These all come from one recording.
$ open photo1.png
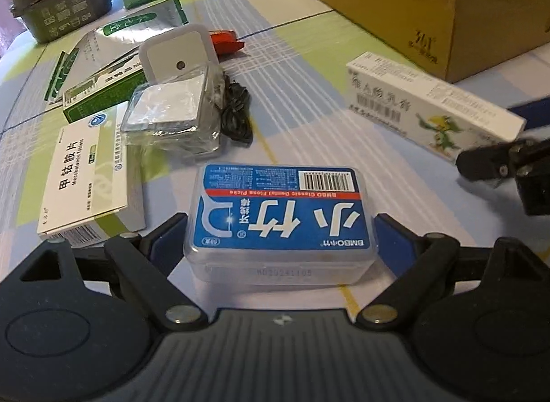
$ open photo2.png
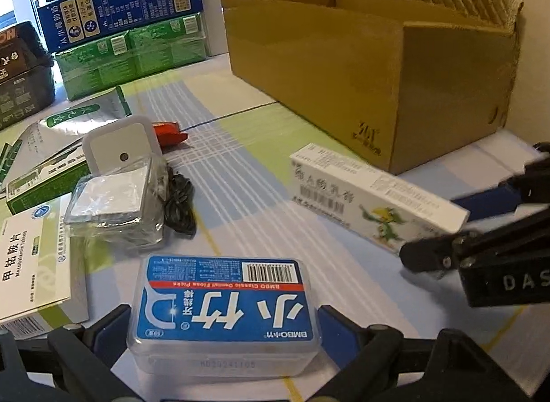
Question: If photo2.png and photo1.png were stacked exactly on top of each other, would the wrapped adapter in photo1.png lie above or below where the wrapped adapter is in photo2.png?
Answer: above

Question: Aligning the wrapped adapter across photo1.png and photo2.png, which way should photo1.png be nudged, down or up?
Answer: down

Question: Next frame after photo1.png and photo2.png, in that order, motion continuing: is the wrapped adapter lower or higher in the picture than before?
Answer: lower

